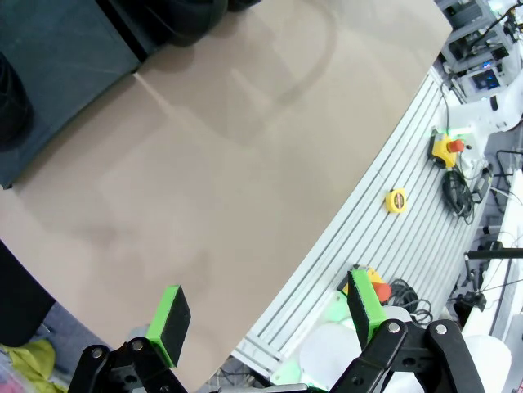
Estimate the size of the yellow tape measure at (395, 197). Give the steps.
Actual span ≈ 6.1 cm
Opposite edges: (395, 188), (395, 213)
Span in pixels = 213 − 188 = 25 px
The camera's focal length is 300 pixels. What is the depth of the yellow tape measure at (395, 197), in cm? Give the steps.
Depth = focal length × actual span / span in pixels = 300 × 6.1 / 25 = 73.2 cm
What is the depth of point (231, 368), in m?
1.14
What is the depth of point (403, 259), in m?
0.72
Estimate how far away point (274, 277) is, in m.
0.41
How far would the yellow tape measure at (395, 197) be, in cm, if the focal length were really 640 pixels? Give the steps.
Depth = focal length × actual span / span in pixels = 640 × 6.1 / 25 = 156.2 cm
